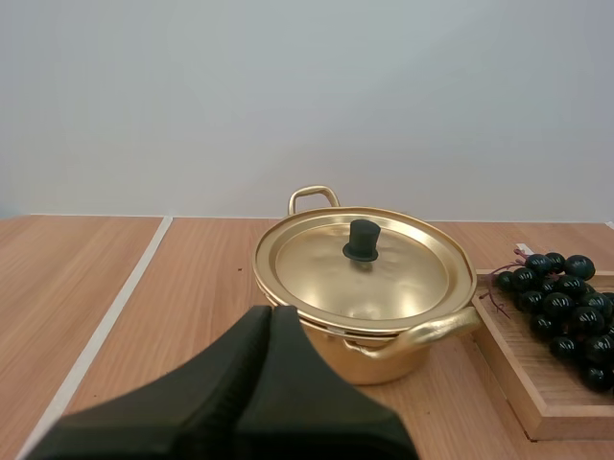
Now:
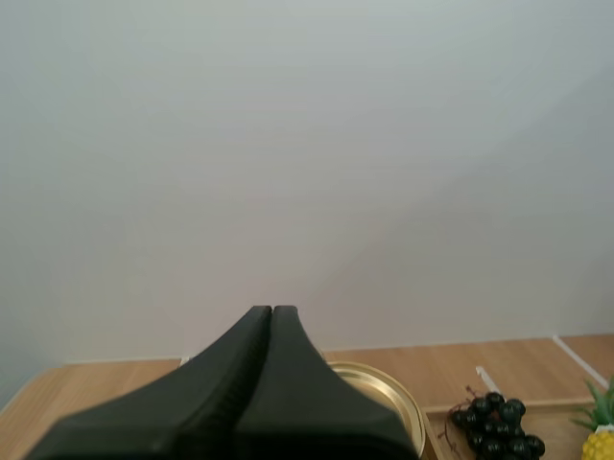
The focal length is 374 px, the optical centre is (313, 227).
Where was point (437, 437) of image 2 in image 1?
[480, 297]
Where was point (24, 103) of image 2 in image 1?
out of view
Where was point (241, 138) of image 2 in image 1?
out of view
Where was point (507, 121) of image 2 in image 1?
out of view
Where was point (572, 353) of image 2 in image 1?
out of view
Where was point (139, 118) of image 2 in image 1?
out of view
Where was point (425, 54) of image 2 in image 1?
out of view
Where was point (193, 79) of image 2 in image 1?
out of view
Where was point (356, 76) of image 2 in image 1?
out of view
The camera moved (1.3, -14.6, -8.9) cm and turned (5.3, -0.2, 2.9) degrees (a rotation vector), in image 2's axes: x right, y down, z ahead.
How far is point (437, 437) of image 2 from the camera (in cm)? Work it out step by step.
Same point in image 1: (480, 297)
Lens distortion: small
Corrected for the turn = (480, 297) rotated by (-5.3, 0.2, -2.9) degrees = (489, 325)
Shift in y = 325 - 437 = -112 px
Pixels from centre = 325 - 227 = 98 px
Depth = (focal length × move down - pixels from centre × move ahead) / shift = (374 × (-14.6) - 98 × (-8.9)) / (-112) = (-5460.4 - (-872.2)) / (-112) = -4588.2 / (-112) = 41.0 cm
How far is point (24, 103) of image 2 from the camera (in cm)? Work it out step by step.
Same point in image 1: out of view, so can't triangulate
Depth ≈ 41.6 cm
